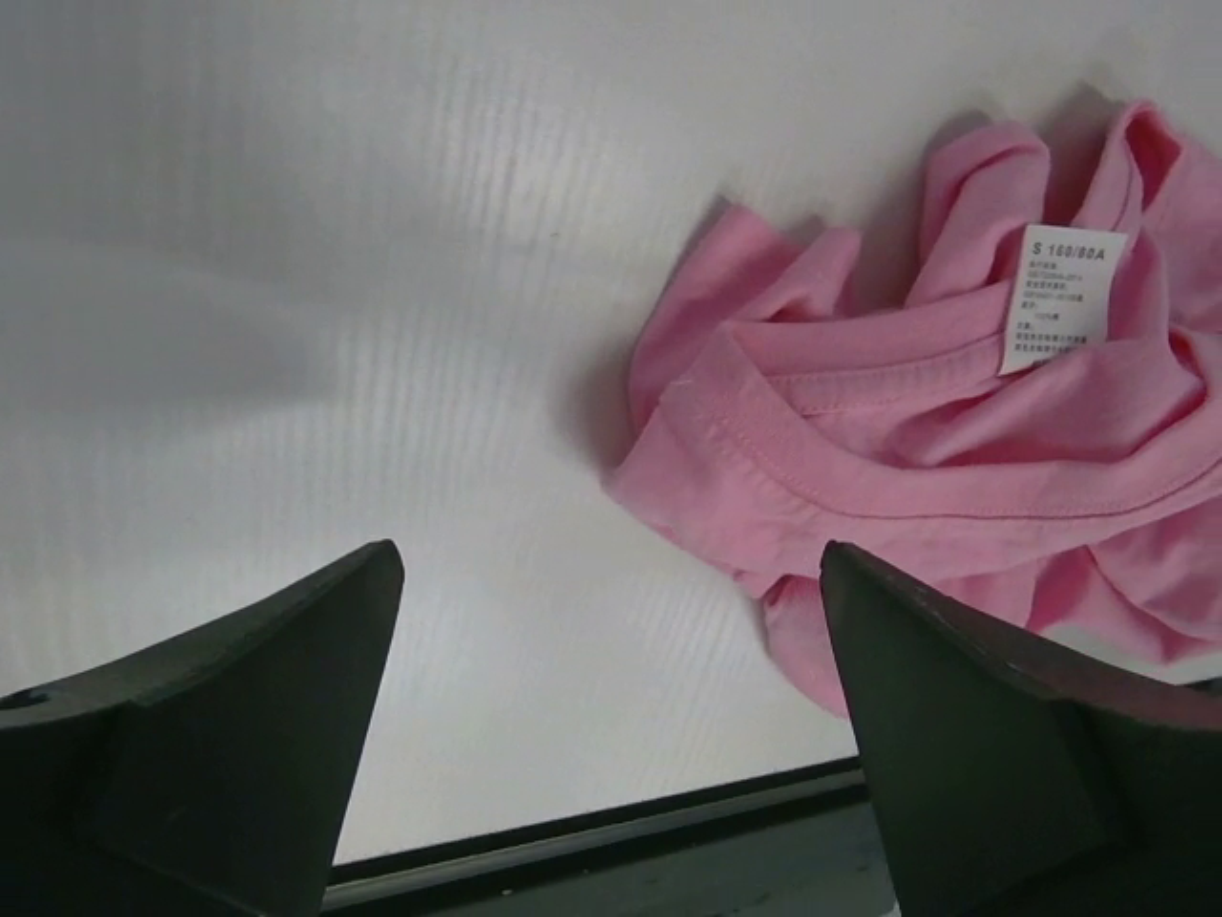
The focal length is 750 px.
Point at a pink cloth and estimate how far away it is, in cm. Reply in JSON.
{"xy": [1051, 491], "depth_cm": 21.1}
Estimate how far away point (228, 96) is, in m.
0.138
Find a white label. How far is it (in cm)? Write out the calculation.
Location: (1066, 266)
Edges: (1050, 358), (1076, 230)
Size in pixels = √((1076 − 1050)² + (358 − 230)²) = 131 px
Physical size ≈ 3.4 cm
Depth = focal length × physical size ÷ size in pixels = 750 × 3.4 ÷ 131 = 19.5 cm
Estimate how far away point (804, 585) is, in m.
0.251
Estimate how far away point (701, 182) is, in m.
0.185
